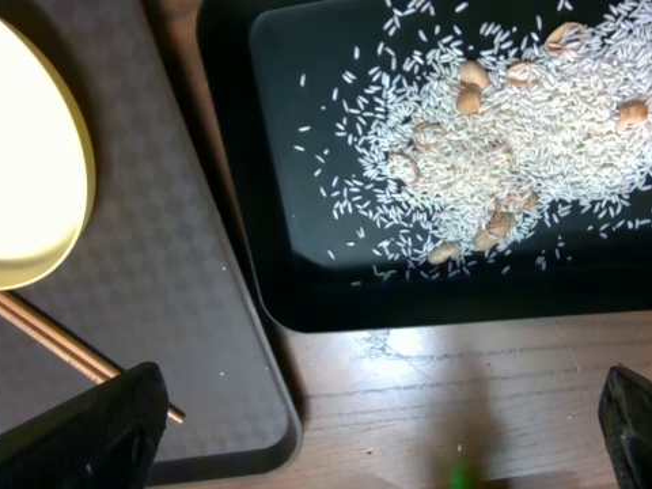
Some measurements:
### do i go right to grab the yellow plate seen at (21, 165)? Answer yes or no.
no

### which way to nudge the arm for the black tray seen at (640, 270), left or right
right

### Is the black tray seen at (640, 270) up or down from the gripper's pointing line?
down

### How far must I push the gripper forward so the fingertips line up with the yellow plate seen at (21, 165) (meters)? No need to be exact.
~0.20 m

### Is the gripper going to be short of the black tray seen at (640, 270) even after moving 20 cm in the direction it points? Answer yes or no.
no

